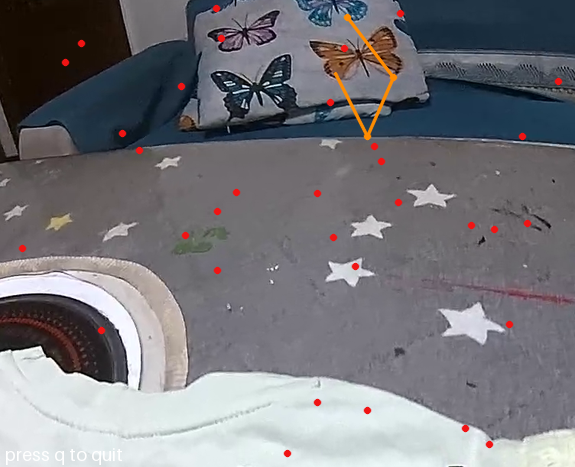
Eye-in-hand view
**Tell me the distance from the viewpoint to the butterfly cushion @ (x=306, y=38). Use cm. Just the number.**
150.9

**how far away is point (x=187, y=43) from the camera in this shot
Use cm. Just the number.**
187.3

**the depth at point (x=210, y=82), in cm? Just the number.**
153.9

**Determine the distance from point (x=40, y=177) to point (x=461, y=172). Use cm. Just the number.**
40.3

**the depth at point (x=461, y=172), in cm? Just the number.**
37.7

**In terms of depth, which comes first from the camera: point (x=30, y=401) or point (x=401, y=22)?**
point (x=30, y=401)

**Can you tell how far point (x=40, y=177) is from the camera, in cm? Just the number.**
54.1

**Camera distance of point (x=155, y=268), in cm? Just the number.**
33.4

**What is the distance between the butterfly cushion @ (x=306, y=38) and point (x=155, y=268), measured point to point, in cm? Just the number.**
130.8

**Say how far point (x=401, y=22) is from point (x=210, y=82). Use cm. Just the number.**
55.3

